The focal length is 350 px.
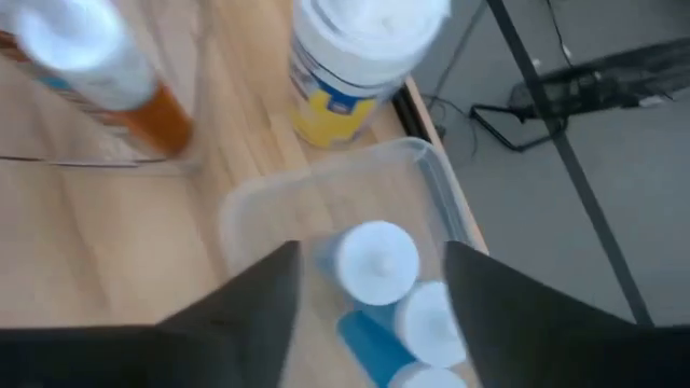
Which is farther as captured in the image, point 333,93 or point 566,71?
point 566,71

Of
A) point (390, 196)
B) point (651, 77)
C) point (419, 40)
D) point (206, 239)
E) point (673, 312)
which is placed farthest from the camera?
point (673, 312)

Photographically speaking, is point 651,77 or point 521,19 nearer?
point 651,77

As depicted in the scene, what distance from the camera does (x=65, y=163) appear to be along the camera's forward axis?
372 millimetres

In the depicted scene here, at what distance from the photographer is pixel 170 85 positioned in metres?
0.404

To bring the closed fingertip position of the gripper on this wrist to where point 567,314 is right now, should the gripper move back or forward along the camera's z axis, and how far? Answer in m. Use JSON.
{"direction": "back", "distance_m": 0.047}

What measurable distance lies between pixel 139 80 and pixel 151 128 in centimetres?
6.3

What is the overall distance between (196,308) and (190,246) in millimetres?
350

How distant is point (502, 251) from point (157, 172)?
132.4cm

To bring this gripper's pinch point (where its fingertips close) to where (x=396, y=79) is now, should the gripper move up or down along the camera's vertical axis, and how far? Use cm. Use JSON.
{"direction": "up", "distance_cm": 10.5}

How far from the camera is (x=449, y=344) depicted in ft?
0.640

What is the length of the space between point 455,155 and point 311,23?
4.129ft

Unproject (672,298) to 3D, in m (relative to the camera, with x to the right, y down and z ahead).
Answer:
(1.402, 0.430, 1.463)

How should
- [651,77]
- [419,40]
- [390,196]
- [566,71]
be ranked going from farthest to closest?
1. [566,71]
2. [651,77]
3. [390,196]
4. [419,40]

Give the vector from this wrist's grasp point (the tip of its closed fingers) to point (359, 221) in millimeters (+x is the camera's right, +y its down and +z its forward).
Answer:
(12, 12, 311)

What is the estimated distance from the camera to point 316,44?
0.240 metres

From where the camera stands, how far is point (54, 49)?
0.591 feet

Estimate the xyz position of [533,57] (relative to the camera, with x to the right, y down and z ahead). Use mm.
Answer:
(827, -597, 1489)

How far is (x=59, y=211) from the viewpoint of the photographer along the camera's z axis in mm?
365

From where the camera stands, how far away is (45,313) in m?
0.350

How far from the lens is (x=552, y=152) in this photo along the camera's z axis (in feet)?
4.797

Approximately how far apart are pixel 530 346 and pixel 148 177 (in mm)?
409

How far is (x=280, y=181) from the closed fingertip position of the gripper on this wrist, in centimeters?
16.5

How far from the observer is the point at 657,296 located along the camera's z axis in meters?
1.456

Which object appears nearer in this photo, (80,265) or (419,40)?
(419,40)

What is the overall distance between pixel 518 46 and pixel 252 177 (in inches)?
59.70

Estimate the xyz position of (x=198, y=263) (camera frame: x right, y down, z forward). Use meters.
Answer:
(-0.156, 0.074, 0.382)
